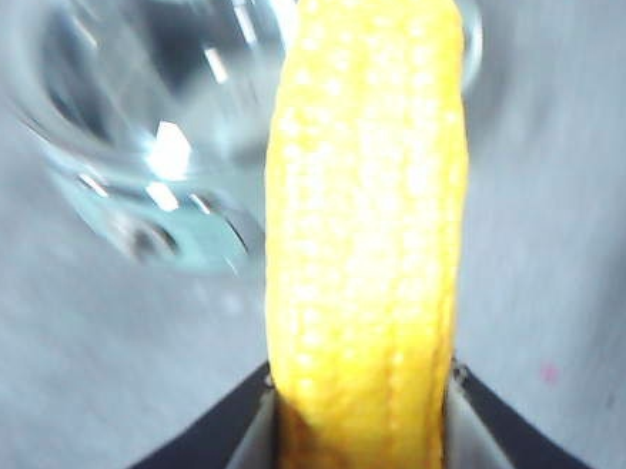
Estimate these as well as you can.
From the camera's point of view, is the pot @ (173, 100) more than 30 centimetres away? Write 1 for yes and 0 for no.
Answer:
1
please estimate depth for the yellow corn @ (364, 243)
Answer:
~11.7 centimetres
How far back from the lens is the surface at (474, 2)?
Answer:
~51.6 centimetres
